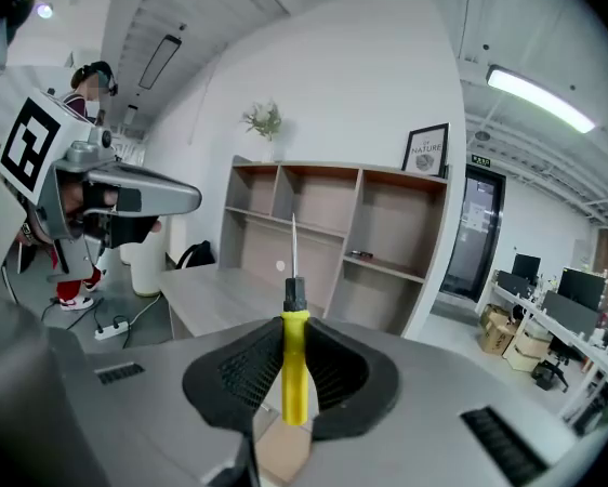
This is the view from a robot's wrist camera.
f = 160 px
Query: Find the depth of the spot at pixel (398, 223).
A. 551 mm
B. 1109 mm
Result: A
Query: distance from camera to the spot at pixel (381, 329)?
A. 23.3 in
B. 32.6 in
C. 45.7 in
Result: A
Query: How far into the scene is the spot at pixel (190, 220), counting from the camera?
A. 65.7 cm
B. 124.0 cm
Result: B
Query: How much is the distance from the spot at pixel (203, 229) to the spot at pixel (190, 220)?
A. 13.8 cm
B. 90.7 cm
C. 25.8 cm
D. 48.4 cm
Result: C
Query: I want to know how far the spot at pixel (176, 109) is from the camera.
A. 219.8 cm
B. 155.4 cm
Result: B
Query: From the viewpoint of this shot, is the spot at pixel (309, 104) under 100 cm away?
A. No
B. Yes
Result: B
